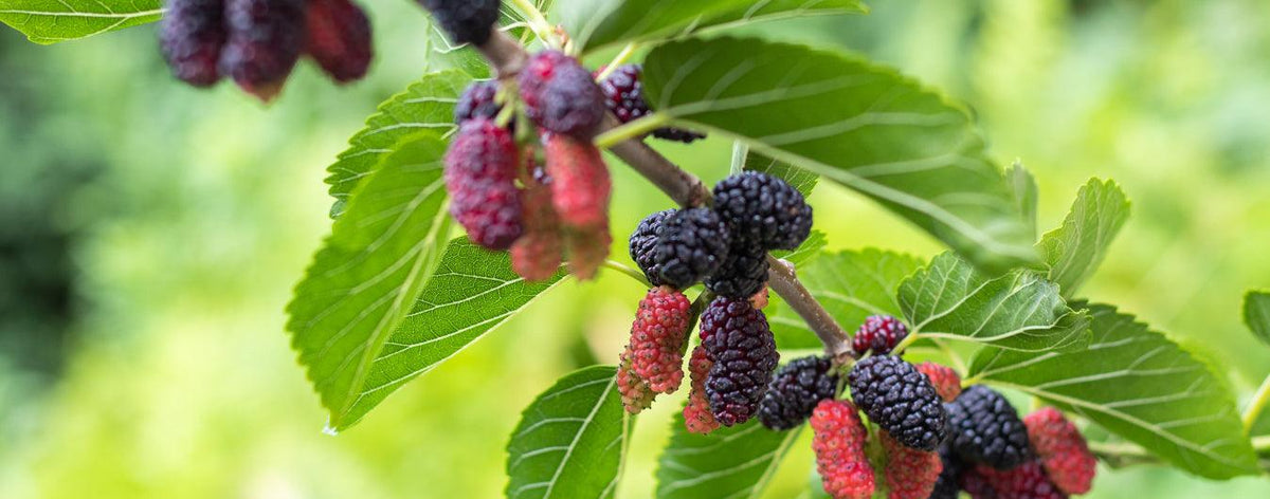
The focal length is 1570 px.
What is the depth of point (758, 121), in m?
0.279
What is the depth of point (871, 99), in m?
0.275
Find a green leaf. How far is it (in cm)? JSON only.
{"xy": [849, 133], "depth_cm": 27.7}
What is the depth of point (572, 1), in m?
0.291
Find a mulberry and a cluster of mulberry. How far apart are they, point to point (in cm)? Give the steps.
Mulberry: at (484, 184), depth ≈ 27.2 cm
Cluster of mulberry: at (534, 184), depth ≈ 28.9 cm
Offset across the image ≈ 0.8 cm
Depth offset = 28.9 − 27.2 = 1.7 cm
Distance = √(offset across the image² + depth offset²) = √(0.8² + 1.7²) = 1.9 cm
